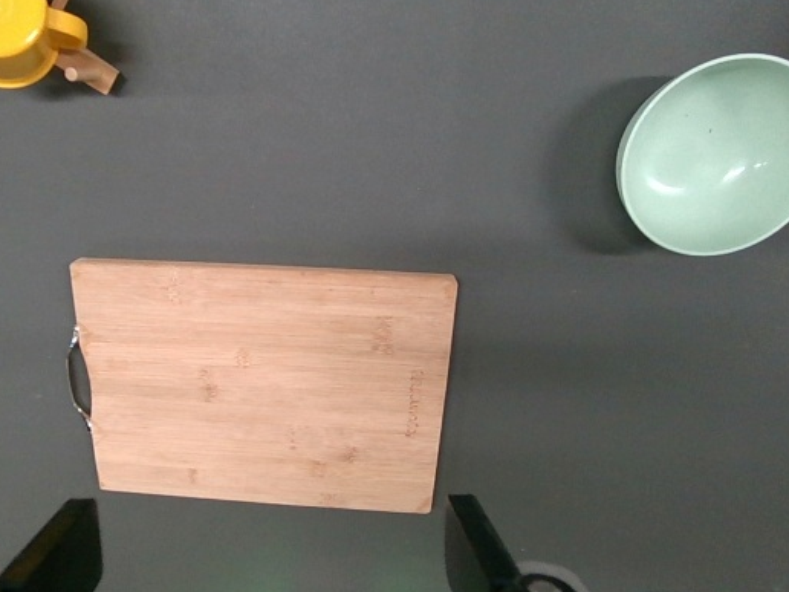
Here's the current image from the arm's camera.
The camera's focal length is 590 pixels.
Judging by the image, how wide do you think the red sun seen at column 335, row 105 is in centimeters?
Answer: I can't find the red sun in this picture.
